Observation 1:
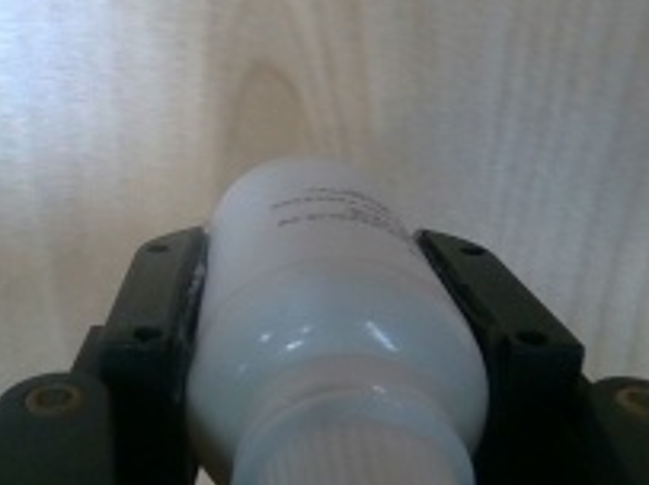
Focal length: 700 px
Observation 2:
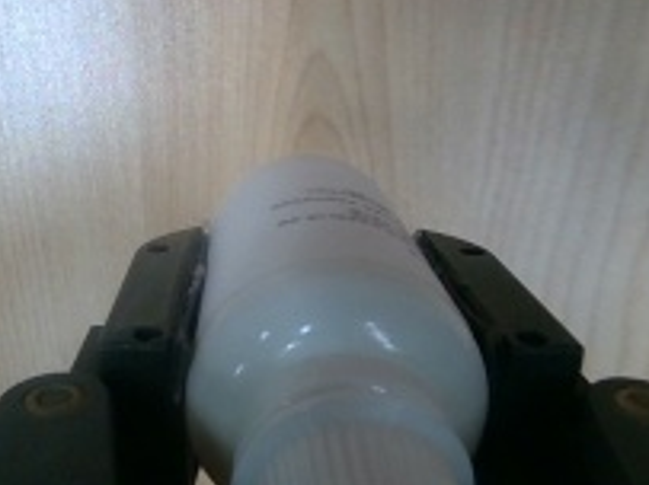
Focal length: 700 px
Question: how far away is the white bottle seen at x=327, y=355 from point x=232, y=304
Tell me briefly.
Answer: roughly 1.3 cm

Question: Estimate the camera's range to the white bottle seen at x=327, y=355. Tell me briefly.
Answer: Somewhere near 7.1 cm.

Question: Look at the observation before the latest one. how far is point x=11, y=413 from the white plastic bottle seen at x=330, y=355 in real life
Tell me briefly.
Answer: Somewhere around 3.3 cm.

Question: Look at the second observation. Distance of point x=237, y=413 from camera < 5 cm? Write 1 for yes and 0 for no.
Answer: 0

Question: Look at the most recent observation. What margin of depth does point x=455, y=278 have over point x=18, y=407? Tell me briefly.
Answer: Roughly 2.9 cm farther from the camera.

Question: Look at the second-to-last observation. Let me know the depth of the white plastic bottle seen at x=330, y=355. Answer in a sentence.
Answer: It's 7.1 cm away.

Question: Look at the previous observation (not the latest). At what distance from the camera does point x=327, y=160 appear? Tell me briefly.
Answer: Maybe 13.4 cm.

